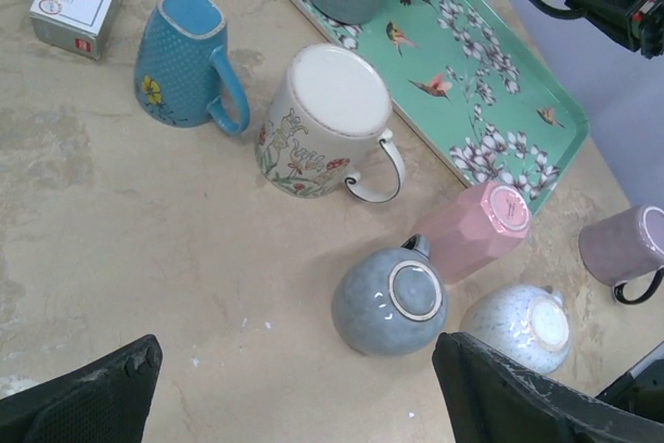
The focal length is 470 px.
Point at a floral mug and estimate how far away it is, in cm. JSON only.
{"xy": [330, 109], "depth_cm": 39.3}
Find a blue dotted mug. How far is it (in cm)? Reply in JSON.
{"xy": [182, 67], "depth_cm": 39.1}
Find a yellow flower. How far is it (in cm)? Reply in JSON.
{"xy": [148, 86], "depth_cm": 41.6}
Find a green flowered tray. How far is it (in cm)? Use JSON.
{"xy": [483, 102], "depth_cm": 65.0}
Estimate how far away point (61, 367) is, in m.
0.347
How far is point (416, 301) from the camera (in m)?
0.391
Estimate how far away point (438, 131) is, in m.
0.594
